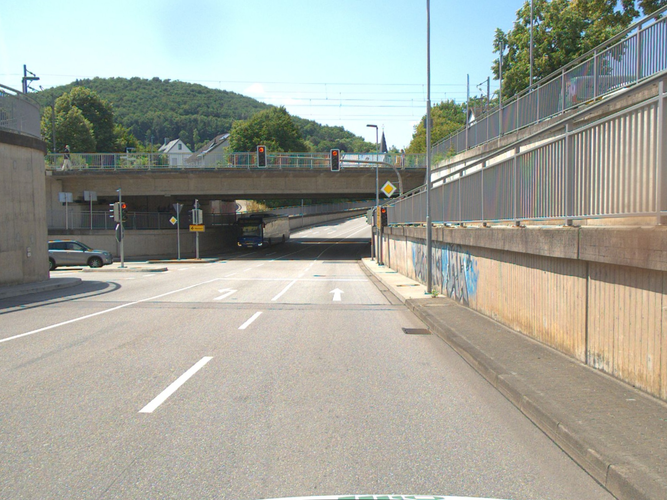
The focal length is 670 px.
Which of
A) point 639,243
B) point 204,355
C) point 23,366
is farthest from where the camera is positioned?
point 204,355

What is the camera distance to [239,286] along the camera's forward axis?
2368 centimetres

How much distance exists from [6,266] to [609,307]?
18.4m

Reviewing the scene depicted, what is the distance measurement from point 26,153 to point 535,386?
19.9 metres

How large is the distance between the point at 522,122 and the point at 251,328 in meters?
14.8

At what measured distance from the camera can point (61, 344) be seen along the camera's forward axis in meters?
10.3

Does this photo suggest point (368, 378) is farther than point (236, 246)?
No

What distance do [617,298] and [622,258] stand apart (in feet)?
1.89

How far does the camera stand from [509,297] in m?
11.2

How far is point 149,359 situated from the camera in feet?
29.5

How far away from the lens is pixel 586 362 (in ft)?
25.2

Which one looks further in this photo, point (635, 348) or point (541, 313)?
point (541, 313)

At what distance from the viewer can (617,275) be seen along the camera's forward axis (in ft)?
22.2

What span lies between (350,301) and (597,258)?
1140 centimetres

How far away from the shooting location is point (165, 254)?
54815mm

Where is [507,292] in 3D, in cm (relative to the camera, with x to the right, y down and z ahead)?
(293, 68, 1123)

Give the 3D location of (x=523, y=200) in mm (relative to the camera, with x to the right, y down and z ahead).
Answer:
(2983, -742, 10460)

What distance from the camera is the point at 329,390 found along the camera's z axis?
709 centimetres

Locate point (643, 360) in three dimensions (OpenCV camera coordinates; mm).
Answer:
(2896, 984, 6211)

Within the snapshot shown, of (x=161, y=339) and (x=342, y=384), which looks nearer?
(x=342, y=384)

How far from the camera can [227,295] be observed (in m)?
20.0

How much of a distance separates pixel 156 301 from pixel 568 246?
12.5m

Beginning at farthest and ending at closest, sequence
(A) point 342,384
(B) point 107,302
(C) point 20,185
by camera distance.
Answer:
(C) point 20,185 → (B) point 107,302 → (A) point 342,384
